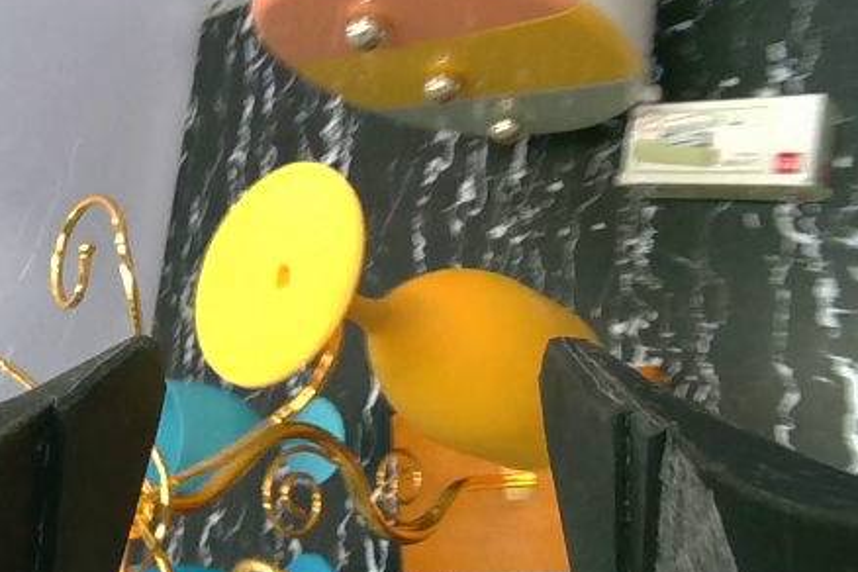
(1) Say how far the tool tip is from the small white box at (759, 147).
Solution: 37.7 centimeters in a straight line.
